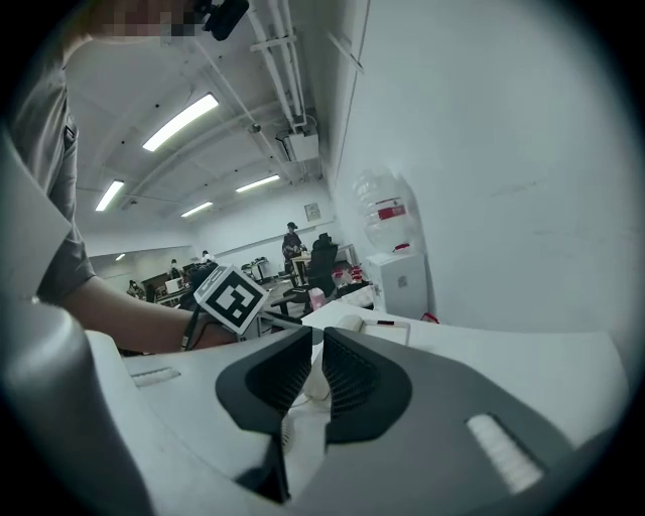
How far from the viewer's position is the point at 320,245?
87.30 inches

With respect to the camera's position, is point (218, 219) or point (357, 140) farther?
point (218, 219)

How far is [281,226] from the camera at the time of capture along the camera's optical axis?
499.8 cm

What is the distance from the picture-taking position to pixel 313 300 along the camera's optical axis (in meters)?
1.409

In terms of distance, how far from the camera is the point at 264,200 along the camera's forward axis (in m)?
4.795

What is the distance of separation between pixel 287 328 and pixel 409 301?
32.67 inches

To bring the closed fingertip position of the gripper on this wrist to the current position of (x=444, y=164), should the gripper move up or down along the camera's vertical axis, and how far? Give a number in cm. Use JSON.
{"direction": "up", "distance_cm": 40.1}

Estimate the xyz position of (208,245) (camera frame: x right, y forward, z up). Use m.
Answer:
(-4.100, 4.898, 0.302)

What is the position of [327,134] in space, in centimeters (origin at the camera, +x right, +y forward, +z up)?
(13.5, 240.5, 219.9)

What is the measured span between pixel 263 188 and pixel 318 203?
1.909 metres

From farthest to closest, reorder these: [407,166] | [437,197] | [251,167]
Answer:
[251,167]
[407,166]
[437,197]

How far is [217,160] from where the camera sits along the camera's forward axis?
9.369ft

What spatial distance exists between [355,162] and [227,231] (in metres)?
4.951

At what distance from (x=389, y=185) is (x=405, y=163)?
154 millimetres

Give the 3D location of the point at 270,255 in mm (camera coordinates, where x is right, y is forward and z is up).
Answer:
(-1698, 5144, -64)

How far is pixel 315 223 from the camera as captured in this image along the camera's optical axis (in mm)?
5074

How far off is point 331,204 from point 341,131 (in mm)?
3432

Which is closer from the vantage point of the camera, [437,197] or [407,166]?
[437,197]

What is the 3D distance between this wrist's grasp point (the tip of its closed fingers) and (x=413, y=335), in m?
0.374

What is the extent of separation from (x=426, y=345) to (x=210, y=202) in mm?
5229

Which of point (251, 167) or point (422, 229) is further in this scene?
point (251, 167)

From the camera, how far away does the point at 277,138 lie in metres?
2.286

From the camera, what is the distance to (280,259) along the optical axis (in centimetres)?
518.6

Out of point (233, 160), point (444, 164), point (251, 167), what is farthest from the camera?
point (251, 167)

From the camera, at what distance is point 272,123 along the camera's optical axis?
7.010 feet

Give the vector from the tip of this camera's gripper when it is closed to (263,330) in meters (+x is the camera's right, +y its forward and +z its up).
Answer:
(-0.070, 0.084, -0.052)

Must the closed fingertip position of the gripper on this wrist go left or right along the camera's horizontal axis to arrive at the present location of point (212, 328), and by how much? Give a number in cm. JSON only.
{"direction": "left", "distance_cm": 13.1}
